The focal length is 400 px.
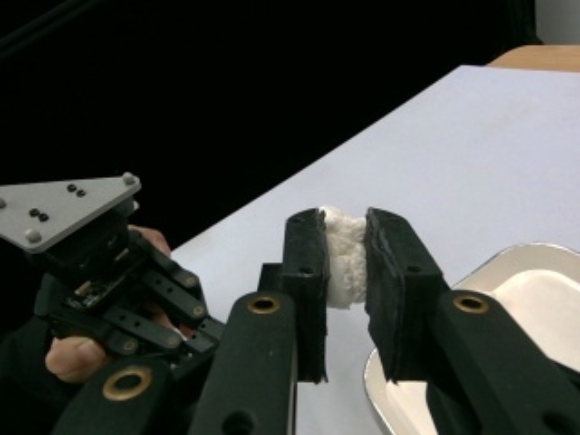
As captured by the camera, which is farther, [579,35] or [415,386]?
[579,35]

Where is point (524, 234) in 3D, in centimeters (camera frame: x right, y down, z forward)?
(16.8, 1.2, 27.3)

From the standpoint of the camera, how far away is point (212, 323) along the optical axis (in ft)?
0.745

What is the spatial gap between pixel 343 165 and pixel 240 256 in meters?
0.175

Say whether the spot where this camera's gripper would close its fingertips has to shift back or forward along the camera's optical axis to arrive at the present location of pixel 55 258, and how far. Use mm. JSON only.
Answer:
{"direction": "forward", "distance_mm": 92}

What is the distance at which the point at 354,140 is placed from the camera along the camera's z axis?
54.8 cm

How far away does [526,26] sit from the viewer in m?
1.035

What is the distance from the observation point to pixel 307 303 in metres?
0.077

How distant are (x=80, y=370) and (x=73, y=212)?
9.5 cm

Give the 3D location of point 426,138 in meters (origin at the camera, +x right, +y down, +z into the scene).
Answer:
(0.159, -0.091, 0.449)

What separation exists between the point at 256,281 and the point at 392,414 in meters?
0.202

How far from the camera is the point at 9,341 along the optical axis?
31.1 centimetres

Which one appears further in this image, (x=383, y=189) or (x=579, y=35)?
(x=579, y=35)

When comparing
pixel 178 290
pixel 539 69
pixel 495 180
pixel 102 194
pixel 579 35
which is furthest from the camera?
pixel 579 35

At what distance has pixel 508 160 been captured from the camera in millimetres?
345

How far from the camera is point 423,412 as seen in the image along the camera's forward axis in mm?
212

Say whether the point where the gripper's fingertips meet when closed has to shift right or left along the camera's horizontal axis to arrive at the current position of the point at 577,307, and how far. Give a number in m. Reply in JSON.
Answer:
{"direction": "right", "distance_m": 0.148}

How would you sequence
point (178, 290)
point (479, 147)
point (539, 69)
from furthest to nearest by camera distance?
point (539, 69), point (479, 147), point (178, 290)

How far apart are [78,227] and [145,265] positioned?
5.6 cm

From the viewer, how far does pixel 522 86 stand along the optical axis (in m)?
0.432

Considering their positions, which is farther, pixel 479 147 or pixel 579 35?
pixel 579 35

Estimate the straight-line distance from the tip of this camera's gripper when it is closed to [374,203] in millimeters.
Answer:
296

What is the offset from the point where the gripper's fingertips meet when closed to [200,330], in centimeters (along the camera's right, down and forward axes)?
(-6.4, 5.7, 11.2)

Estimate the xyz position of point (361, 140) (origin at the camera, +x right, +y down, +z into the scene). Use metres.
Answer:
(0.099, -0.105, 0.534)

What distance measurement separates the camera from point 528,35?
3.419 ft

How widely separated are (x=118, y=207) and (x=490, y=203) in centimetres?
27.5

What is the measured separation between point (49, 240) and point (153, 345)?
76 millimetres
